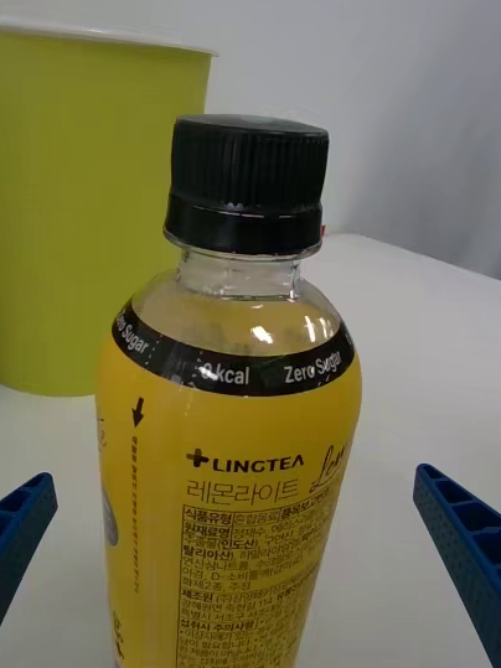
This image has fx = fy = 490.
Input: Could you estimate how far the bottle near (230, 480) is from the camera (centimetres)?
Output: 9.1
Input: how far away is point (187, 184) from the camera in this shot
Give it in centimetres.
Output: 8.9
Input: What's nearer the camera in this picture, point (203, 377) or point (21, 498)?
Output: point (203, 377)
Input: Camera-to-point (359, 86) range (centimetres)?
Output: 68.8
